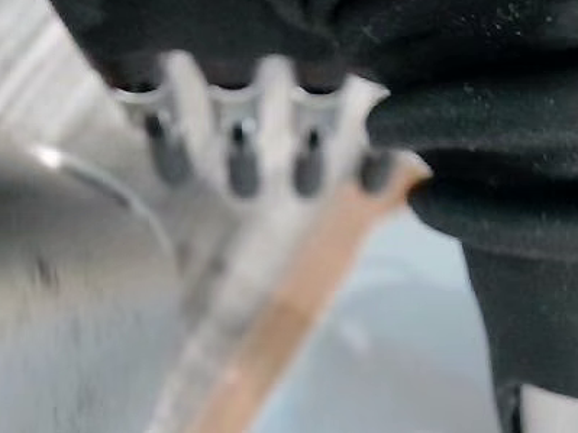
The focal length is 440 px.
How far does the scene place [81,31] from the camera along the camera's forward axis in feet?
0.32

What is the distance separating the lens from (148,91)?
12.3cm

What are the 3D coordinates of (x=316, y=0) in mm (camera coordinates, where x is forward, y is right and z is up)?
(73, 4, 32)

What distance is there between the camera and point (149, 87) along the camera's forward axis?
12.0cm

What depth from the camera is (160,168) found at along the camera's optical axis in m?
0.16

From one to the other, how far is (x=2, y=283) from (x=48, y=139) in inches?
17.31

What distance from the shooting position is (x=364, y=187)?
0.16 metres

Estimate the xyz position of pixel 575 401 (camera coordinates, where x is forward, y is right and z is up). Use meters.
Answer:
(0.066, 0.043, -0.028)

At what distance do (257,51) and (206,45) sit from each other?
11 millimetres

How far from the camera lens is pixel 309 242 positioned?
0.59 meters

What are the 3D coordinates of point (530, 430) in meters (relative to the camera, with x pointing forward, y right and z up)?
(0.073, 0.041, -0.036)

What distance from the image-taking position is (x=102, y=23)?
0.09m

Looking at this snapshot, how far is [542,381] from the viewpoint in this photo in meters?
0.07

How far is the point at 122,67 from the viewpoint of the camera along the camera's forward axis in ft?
0.36
